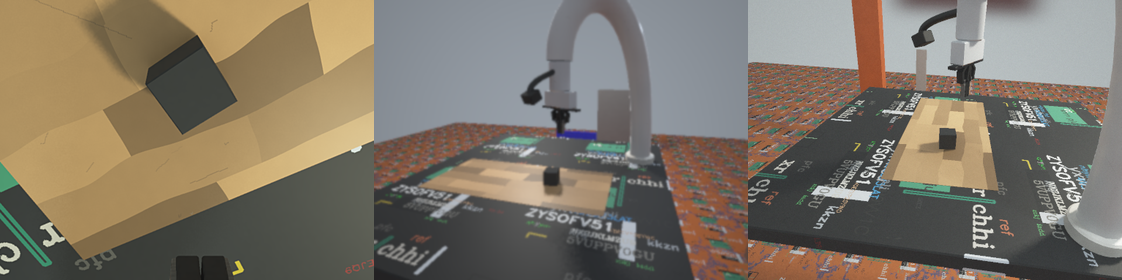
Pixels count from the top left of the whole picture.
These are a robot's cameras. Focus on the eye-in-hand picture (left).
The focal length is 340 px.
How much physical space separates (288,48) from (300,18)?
19mm

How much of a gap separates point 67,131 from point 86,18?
0.079 m

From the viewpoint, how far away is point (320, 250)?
29.8 cm

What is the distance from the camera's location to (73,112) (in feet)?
0.757

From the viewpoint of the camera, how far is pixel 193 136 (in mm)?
243

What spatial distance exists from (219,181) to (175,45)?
0.356ft

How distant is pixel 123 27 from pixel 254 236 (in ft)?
0.643

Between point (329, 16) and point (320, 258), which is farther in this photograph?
point (320, 258)

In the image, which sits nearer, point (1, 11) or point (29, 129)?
point (1, 11)

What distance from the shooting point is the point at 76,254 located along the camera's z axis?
0.943ft

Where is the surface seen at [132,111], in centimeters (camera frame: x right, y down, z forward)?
(-3.7, -2.0, 23.3)

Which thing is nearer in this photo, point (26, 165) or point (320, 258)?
point (26, 165)

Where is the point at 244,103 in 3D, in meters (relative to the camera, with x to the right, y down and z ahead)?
(0.039, -0.025, 0.234)

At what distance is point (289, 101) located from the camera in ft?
0.774

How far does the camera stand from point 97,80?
0.222m

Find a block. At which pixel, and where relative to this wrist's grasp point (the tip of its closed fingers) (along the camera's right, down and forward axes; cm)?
(189, 86), offset (-0.3, -7.5, 6.7)

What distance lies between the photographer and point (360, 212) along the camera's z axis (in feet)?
0.926

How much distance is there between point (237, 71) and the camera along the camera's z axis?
0.737 feet
